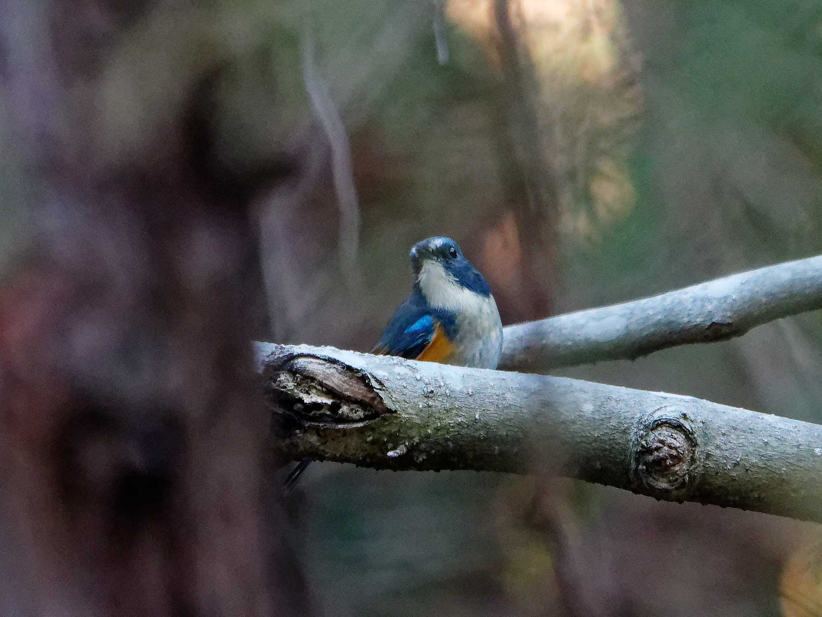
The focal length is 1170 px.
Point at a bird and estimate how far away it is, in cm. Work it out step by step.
Location: (440, 317)
Edges: (287, 490), (477, 270)
Span in pixels = √((477 - 287)² + (490 - 270)²) = 291 px
Actual span ≈ 12.5 cm
Depth = focal length × actual span / span in pixels = 1170 × 12.5 / 291 = 50.3 cm
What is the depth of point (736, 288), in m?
0.47
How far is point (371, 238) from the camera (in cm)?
52.0
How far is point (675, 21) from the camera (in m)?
0.39
